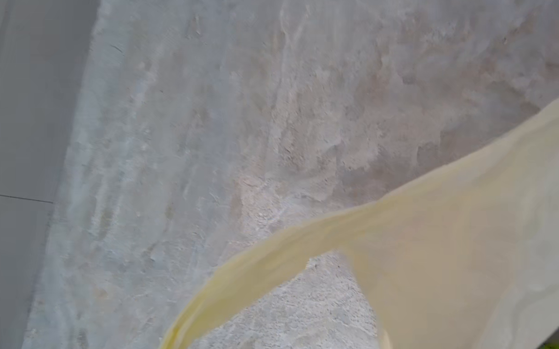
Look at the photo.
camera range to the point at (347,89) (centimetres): 29.0
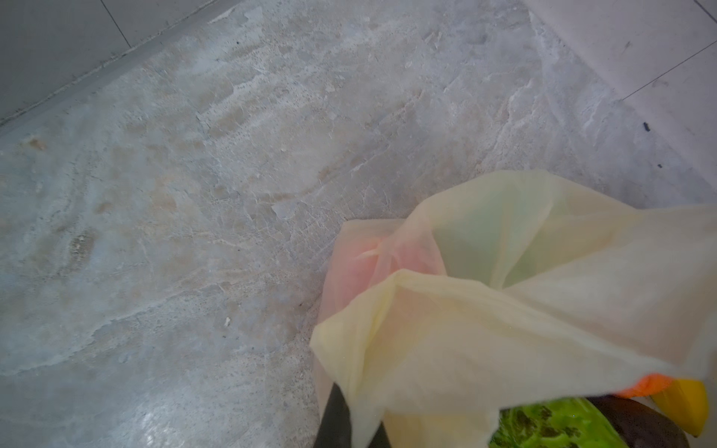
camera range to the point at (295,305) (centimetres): 16.8
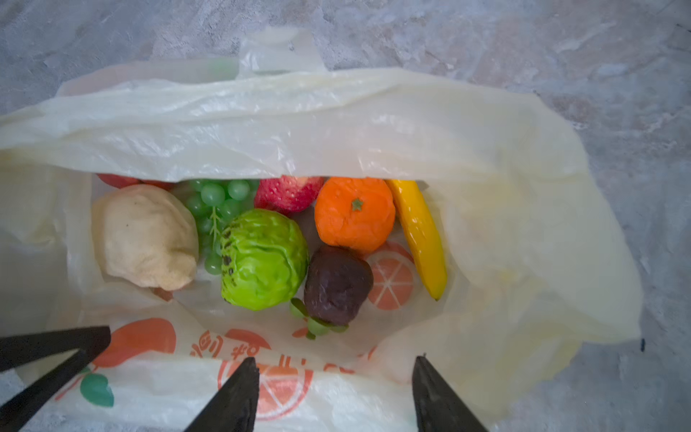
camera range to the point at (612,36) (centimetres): 26.9
